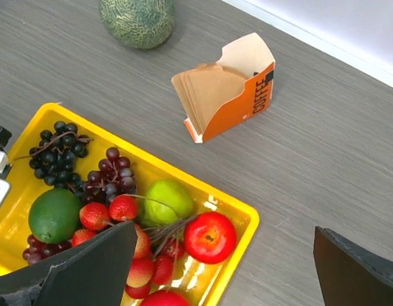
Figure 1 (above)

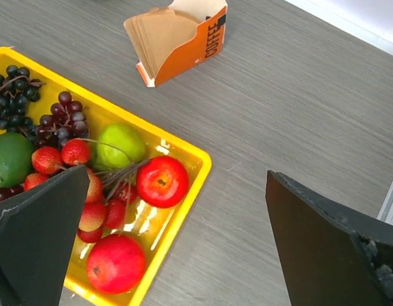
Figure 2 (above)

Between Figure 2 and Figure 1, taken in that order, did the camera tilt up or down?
Up
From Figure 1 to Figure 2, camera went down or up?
Down
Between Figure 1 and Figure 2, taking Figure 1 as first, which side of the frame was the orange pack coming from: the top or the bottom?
The bottom
